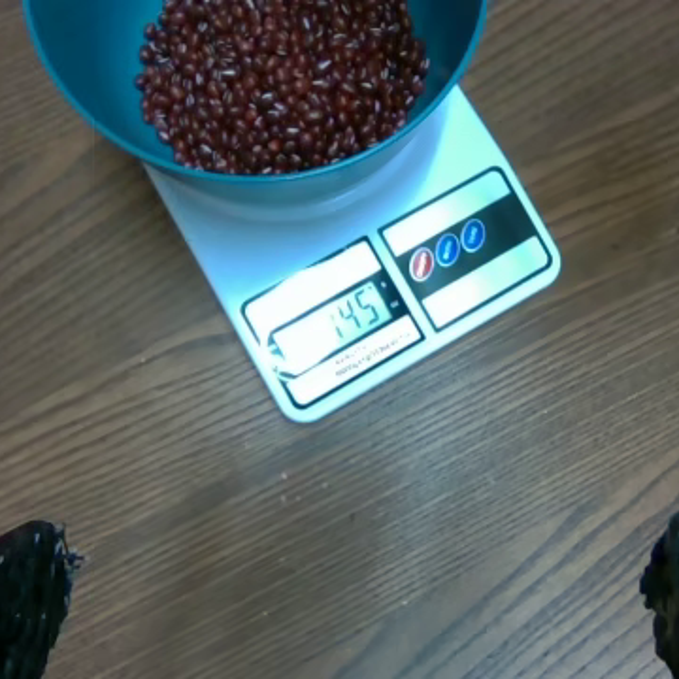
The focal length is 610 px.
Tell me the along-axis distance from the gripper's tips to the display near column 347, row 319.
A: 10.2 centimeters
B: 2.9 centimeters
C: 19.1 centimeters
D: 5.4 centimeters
C
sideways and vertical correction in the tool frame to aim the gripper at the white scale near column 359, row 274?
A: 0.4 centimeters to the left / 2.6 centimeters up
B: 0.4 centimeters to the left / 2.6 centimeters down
B
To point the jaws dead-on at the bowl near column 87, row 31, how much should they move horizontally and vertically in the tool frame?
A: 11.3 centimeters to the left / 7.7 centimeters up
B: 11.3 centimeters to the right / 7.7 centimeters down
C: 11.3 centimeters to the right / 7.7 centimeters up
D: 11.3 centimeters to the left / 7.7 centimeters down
A
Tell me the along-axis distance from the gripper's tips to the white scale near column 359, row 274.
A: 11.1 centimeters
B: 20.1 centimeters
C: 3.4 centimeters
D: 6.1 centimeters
B
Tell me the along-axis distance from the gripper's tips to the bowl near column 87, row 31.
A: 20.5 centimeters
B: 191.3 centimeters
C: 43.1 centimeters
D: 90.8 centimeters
A
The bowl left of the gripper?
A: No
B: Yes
B
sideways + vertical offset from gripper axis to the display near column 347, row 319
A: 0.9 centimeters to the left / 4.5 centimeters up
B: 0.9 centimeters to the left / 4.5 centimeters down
B
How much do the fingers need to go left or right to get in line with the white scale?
0.4 centimeters to the left.
